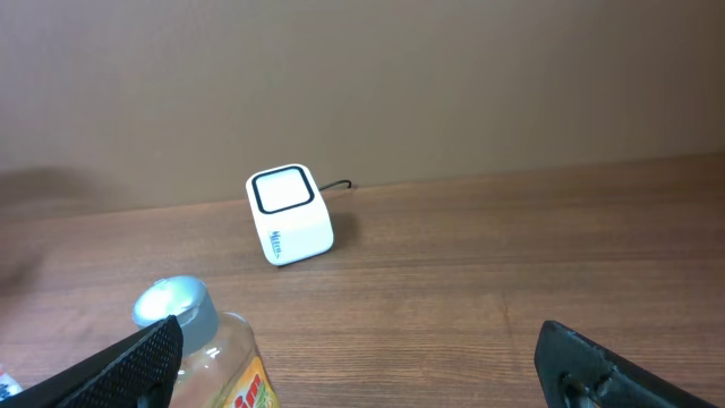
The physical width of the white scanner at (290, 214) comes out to 8.8 cm.
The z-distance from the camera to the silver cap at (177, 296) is 16.0 cm.
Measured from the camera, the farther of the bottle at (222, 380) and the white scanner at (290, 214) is the white scanner.
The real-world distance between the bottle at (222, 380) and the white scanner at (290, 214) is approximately 29.1 cm.
